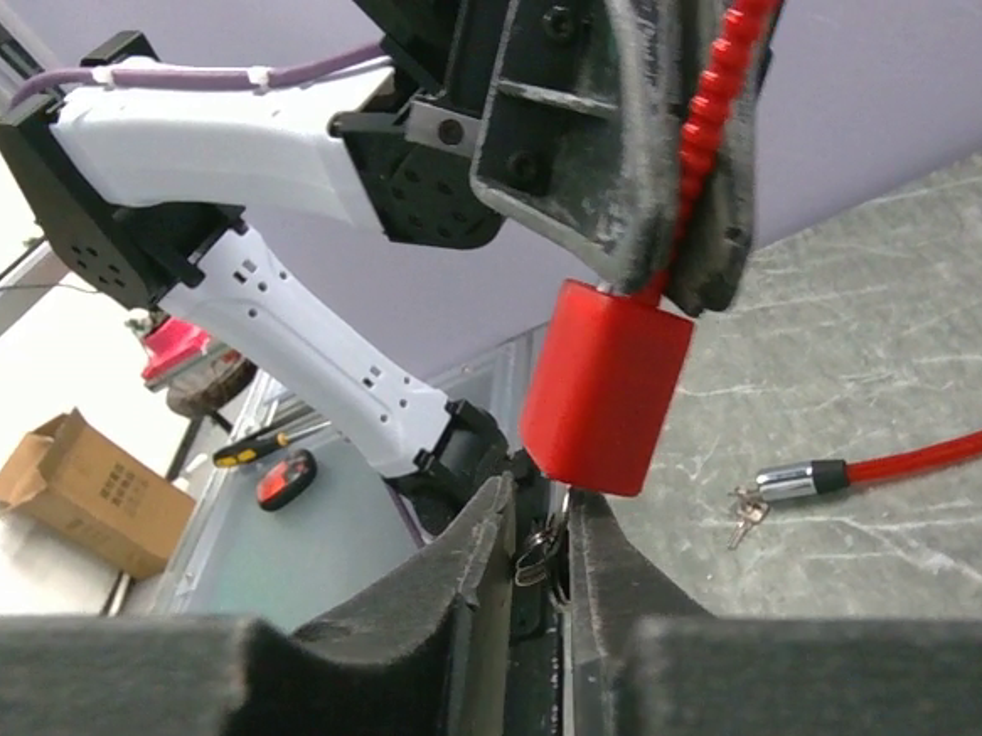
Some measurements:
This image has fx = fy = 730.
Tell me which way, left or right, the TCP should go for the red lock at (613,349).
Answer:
Right.
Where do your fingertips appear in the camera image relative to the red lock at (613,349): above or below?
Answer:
Below.
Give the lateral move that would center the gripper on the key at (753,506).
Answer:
Right by 140 millimeters.
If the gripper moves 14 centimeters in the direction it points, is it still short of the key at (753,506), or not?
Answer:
Yes.
